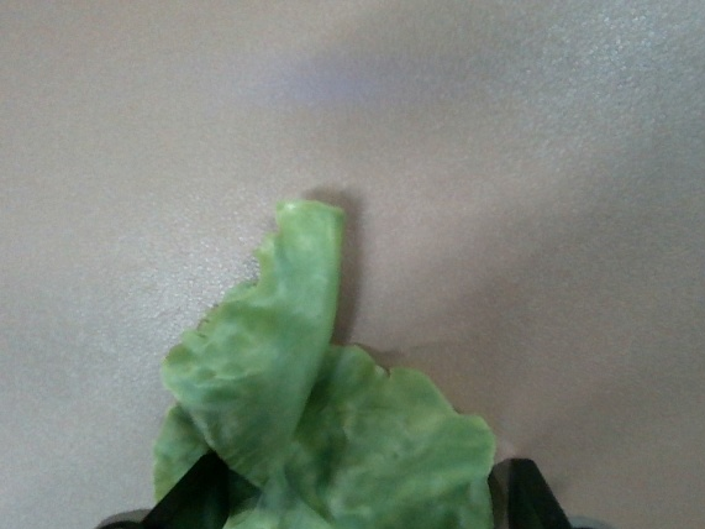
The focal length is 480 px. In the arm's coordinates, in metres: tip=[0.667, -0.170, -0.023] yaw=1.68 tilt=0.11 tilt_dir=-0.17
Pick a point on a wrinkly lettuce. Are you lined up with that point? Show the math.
Wrinkly lettuce: pixel (358, 485)
Spot straight below the gripper: (368, 483)
Gap right in the picture: about 0.001 m
Gap up in the picture: about 0.016 m
Picture right, in the arm's axes = (cos(yaw), sin(yaw)) = (cos(1.68), sin(1.68)) = (-0.109, 0.994)
Picture up, in the arm's axes = (-sin(yaw), cos(yaw)) = (-0.994, -0.109)
Move = gap right * picture right + gap up * picture up = 0.001 * (-0.109, 0.994) + 0.016 * (-0.994, -0.109) = (-0.016, -0.001) m
New position = tip + move = (0.667, -0.170) + (-0.016, -0.001) = (0.651, -0.171) m
Length of the move = sqrt((-0.016)^2 + (-0.001)^2) = 0.016 m
Lined up (within 0.02 m)? 0.016 < 0.02, so yes
